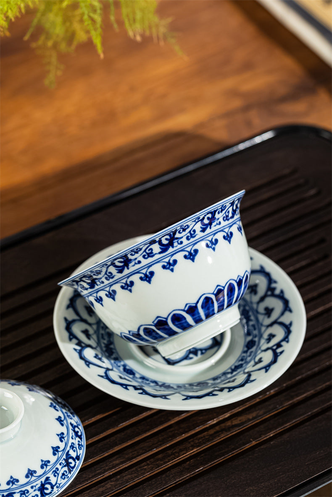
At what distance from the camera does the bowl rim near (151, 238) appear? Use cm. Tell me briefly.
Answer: It's roughly 34.4 centimeters from the lens.
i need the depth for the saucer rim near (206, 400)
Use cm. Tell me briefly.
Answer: Estimated at 36.3 centimeters.
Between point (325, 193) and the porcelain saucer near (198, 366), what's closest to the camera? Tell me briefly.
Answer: The porcelain saucer near (198, 366) is nearer.
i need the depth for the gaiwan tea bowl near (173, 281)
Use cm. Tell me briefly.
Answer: The depth is 36.0 centimeters.
